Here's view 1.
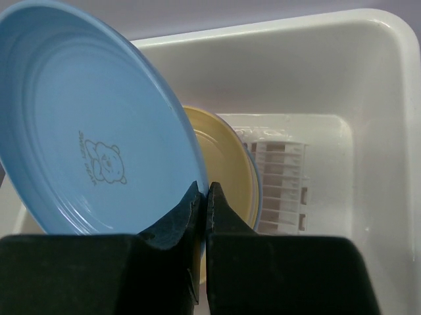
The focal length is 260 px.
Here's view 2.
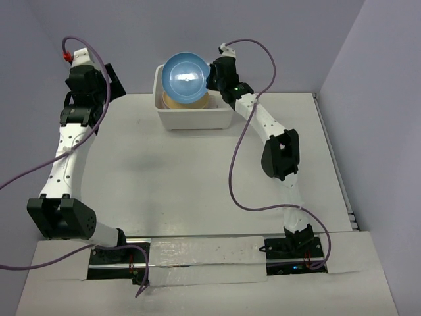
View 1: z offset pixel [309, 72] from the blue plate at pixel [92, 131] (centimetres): 7.8
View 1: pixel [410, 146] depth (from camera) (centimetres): 17.7
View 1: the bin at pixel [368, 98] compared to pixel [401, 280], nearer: pixel [401, 280]
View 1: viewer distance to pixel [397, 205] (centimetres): 19.4
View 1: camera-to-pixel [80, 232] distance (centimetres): 20.9
